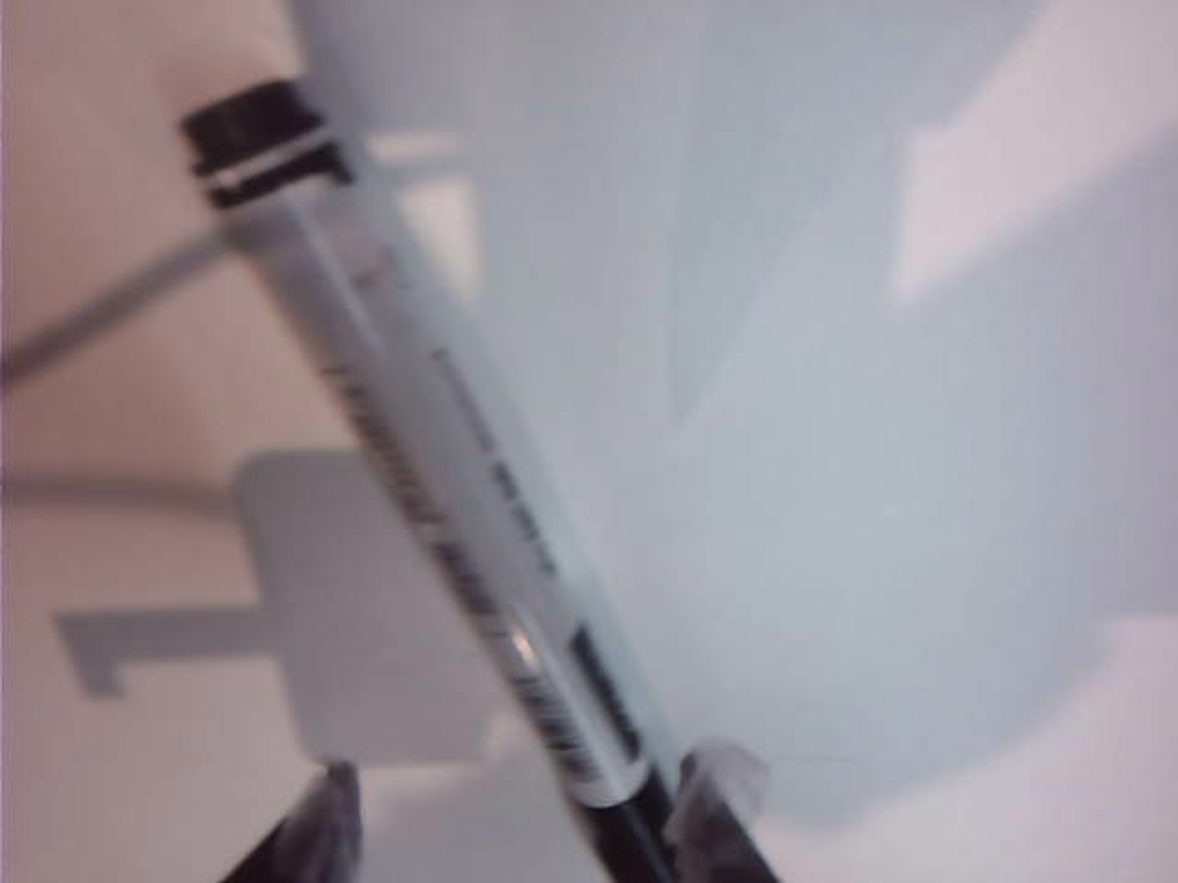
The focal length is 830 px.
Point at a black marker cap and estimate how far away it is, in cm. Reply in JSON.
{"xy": [234, 129], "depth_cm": 9.7}
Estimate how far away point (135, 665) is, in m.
0.138
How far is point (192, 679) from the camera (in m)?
0.141
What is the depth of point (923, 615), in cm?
14.3
